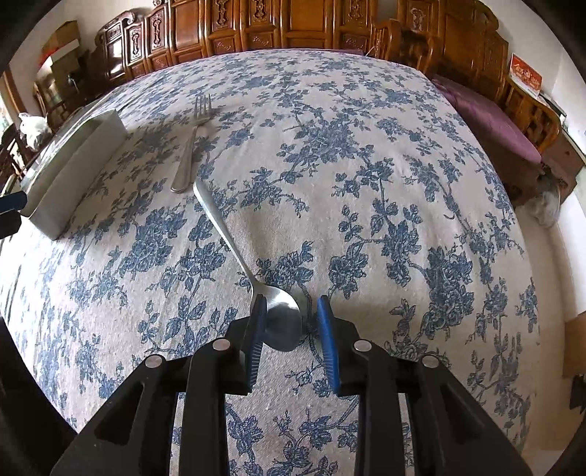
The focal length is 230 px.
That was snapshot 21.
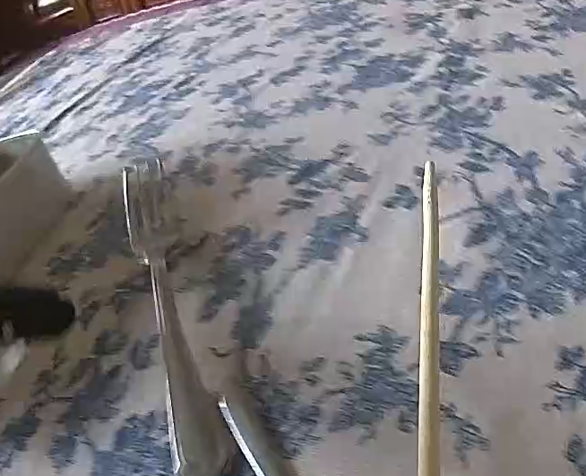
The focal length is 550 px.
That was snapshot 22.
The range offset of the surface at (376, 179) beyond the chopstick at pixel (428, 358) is 5.1 inches.
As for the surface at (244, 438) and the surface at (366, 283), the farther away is the surface at (366, 283).
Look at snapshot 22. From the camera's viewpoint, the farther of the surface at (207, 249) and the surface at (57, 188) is the surface at (57, 188).
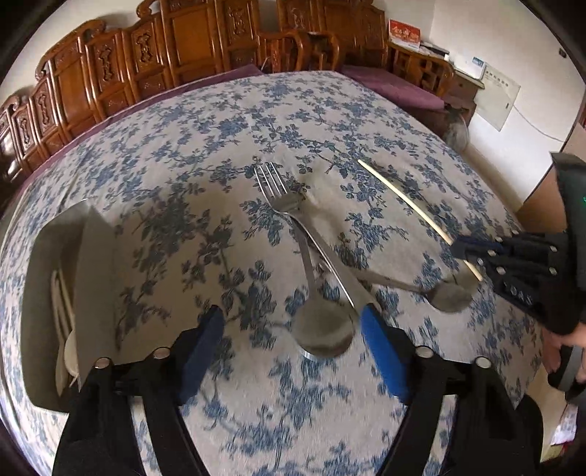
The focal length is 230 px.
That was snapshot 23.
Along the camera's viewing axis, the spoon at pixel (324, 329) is 5.7 inches out.
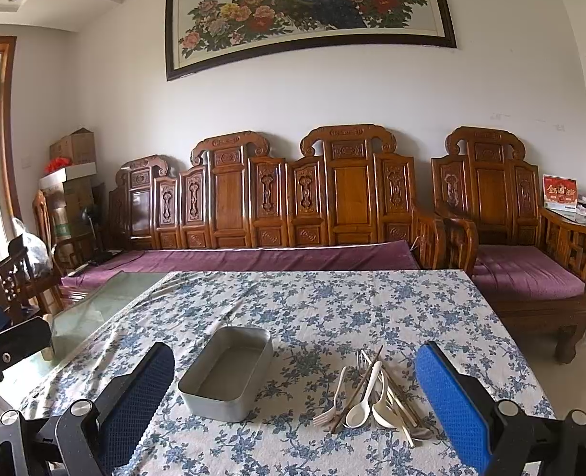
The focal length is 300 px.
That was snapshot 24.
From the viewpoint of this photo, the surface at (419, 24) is 49.0 inches away.
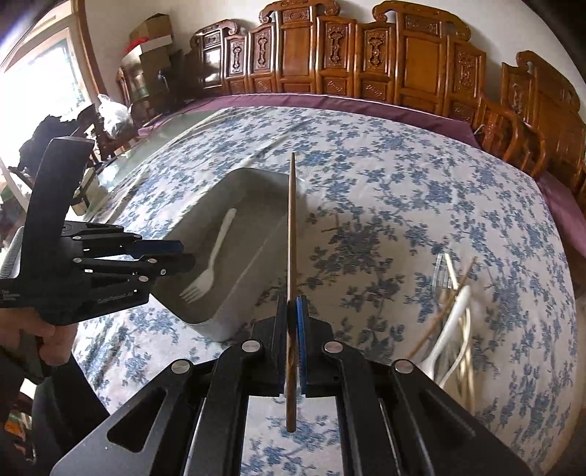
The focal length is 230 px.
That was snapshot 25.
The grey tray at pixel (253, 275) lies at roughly 8.0 inches from the camera.
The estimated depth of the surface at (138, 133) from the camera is 48.1 inches.
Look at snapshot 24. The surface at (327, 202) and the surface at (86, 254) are 64.1 inches apart.
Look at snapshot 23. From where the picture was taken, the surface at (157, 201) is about 8.7 inches away.
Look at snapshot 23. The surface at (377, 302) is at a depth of 6.6 inches.
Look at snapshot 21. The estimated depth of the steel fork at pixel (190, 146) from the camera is 8.4 inches.
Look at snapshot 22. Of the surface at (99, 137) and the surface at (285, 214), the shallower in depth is the surface at (285, 214).
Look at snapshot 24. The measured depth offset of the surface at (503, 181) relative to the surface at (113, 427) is 49.3 inches.
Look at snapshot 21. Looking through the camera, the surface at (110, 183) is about 7.8 inches away.
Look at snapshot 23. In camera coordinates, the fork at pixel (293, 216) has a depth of 8.3 inches.
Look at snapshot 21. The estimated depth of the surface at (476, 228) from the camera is 6.0 inches.
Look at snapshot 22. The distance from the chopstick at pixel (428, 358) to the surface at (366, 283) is 3.0 inches.
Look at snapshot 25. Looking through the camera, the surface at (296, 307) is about 4.5 inches away.
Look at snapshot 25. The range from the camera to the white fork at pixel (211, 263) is 10.3 inches.
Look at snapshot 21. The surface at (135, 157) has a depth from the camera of 8.6 inches.
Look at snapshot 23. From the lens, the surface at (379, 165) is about 10.1 inches away.
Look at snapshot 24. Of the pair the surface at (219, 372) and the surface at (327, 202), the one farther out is the surface at (327, 202).
